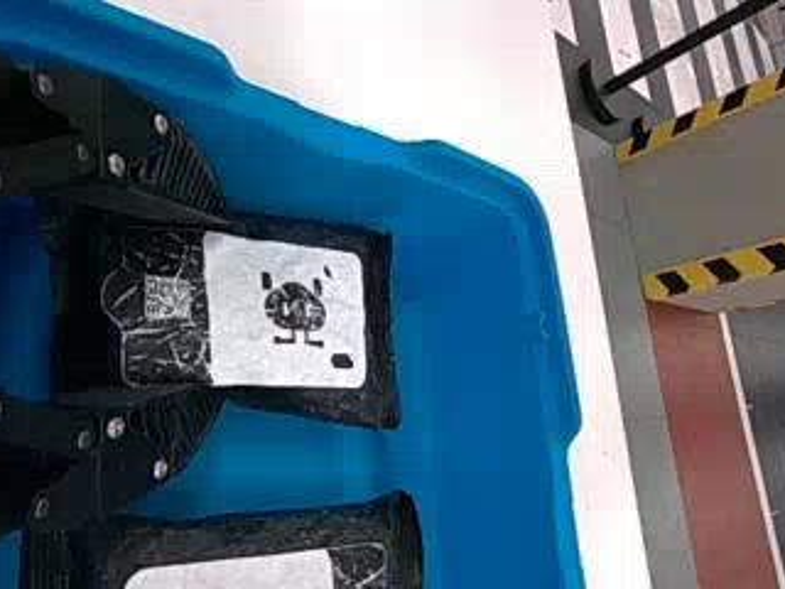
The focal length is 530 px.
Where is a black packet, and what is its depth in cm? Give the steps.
Location: (344, 546)
Edge pixels: (23, 539), (420, 539)
Span in the image = 420 - 23 = 397 px
True span ≈ 13.7 cm
Distance from the camera = focal length * true span / span in the image = 530 * 13.7 / 397 = 18.3 cm
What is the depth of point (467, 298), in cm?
26.9
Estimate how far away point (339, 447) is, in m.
0.239
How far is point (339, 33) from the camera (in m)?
0.316
